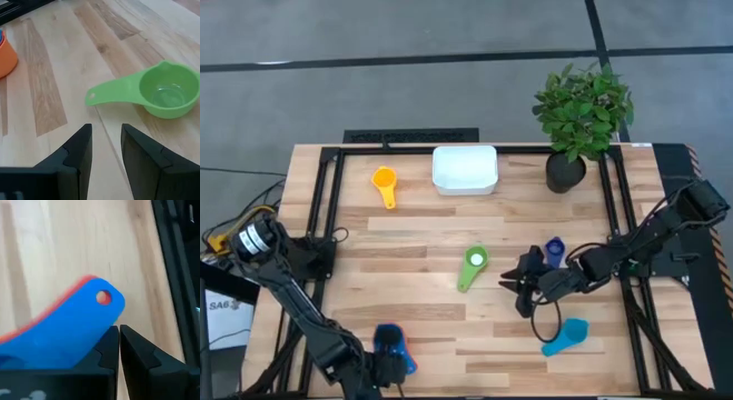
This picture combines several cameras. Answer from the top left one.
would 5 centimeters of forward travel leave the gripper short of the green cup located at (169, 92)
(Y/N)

Y.

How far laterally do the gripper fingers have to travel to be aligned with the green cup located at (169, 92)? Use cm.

About 8.6 centimeters right.

